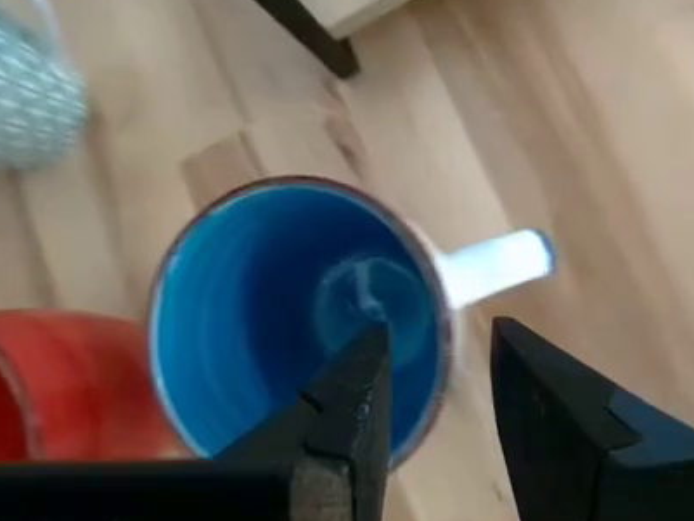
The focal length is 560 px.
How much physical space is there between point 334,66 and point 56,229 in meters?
0.172

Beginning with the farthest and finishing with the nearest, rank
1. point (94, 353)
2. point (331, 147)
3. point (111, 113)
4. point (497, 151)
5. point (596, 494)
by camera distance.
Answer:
point (111, 113)
point (331, 147)
point (497, 151)
point (94, 353)
point (596, 494)

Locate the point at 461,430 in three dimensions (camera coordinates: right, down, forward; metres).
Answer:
(0.050, 0.073, 0.242)

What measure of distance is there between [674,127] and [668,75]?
0.022 metres

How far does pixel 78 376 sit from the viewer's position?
0.200 m

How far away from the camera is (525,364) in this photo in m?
0.082

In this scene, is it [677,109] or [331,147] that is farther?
[331,147]

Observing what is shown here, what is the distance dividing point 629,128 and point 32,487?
241mm

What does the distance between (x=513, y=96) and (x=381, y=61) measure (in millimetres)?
62

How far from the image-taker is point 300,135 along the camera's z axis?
0.870 ft

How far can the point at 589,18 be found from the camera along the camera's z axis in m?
0.228

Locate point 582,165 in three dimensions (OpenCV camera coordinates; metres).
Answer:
(0.099, -0.040, 0.228)

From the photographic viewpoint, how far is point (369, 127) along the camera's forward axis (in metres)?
0.256

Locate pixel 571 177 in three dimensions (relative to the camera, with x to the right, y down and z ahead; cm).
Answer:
(9.5, -3.5, 23.0)

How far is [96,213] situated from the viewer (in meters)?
0.296

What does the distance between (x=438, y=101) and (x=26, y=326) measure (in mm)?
182

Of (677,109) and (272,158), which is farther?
(272,158)

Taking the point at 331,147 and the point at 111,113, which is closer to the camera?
the point at 331,147

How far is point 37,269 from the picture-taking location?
0.306 metres

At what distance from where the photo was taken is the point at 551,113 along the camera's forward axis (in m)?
0.232

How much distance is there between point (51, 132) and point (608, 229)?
0.855 ft

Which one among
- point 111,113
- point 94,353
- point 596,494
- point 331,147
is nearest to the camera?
point 596,494

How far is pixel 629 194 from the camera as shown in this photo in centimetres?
22.3
